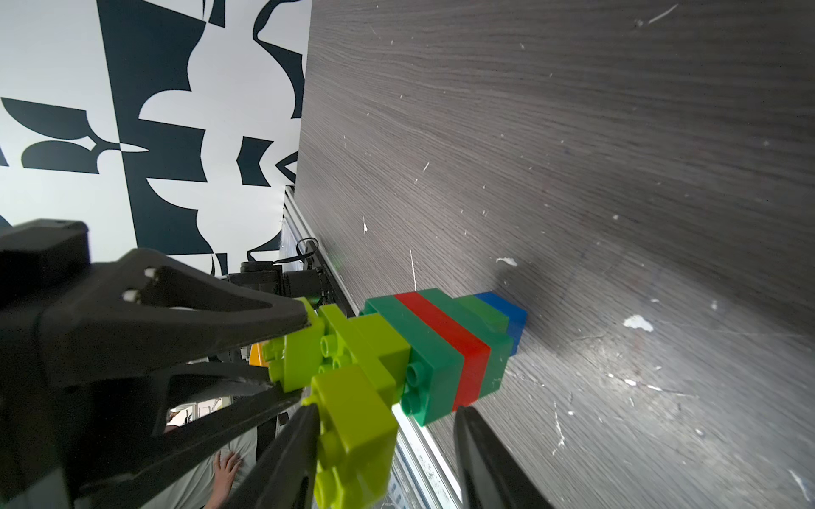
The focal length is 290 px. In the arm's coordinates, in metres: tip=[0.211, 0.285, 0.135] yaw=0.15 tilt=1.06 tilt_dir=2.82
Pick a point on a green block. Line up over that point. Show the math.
Green block: pixel (444, 348)
Going straight down, the gripper lands at: (395, 419)
Gap right in the picture ~ -0.025 m (measured in the arm's xy plane; from this camera angle, the point appears right of the landing spot)
Gap up in the picture ~ 0.007 m
Picture right, in the arm's axes = (cos(yaw), sin(yaw)) = (cos(0.15), sin(0.15)) = (0.989, 0.149)
Picture up, in the arm's axes = (-sin(yaw), cos(yaw)) = (-0.149, 0.989)
Move = gap right * picture right + gap up * picture up = -0.025 * (0.989, 0.149) + 0.007 * (-0.149, 0.989) = (-0.026, 0.003) m
Goal = tip + move = (0.211, 0.285) + (-0.026, 0.003) = (0.185, 0.288) m
Length of the move = sqrt((-0.026)**2 + 0.003**2) = 0.026 m
Lined up already (within 0.02 m)? 0.026 >= 0.02, so no
